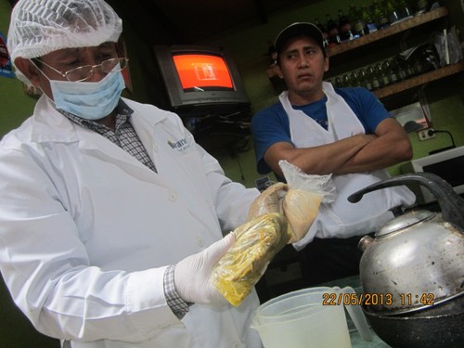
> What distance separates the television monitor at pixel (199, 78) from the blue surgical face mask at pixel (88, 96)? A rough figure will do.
1.4 m
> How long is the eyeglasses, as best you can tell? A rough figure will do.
0.2 m
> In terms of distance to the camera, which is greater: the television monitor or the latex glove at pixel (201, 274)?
the television monitor
